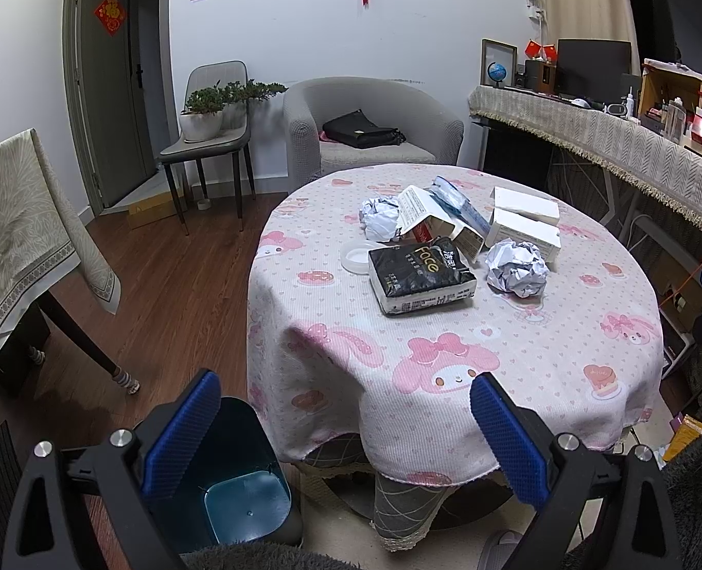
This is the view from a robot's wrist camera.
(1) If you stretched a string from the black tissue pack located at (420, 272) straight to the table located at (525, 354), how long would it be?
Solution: The distance from the black tissue pack located at (420, 272) to the table located at (525, 354) is 9.6 cm.
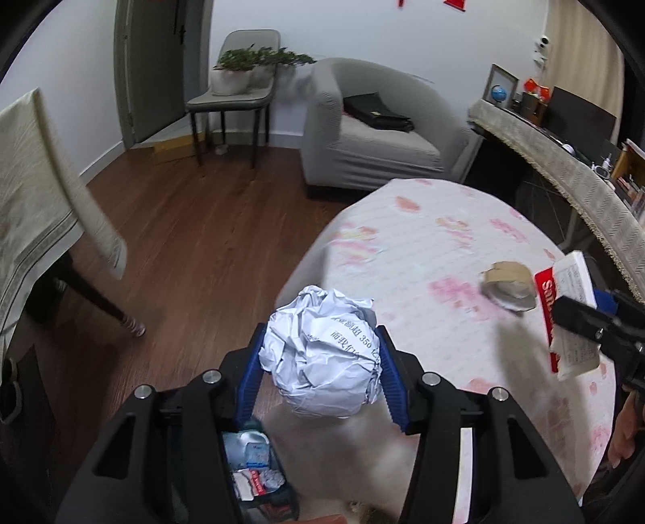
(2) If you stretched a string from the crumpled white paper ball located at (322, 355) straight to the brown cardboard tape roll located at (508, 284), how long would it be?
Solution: The distance from the crumpled white paper ball located at (322, 355) to the brown cardboard tape roll located at (508, 284) is 18.8 cm.
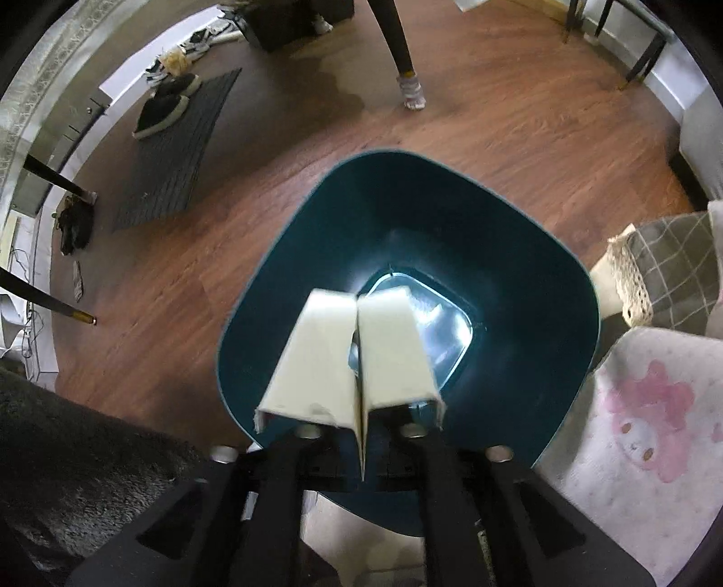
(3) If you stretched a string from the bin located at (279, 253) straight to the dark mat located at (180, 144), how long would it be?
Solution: The distance from the bin located at (279, 253) to the dark mat located at (180, 144) is 74.3 cm.
